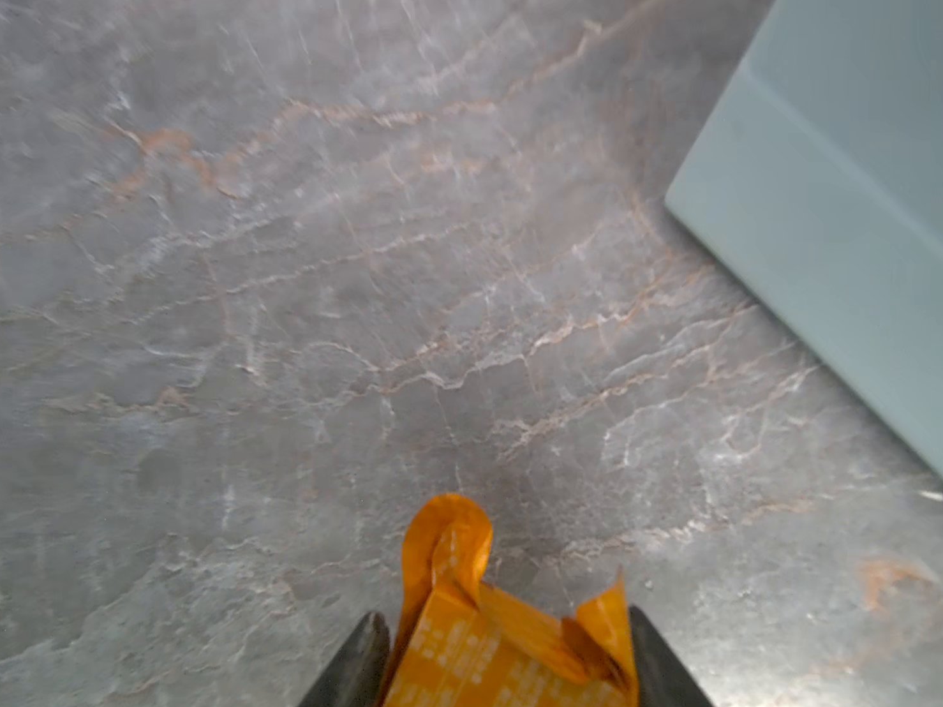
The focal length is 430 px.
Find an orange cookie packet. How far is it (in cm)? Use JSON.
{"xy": [508, 683], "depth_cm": 6.8}
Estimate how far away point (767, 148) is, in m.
0.087
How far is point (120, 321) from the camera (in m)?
0.139
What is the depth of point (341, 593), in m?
0.125
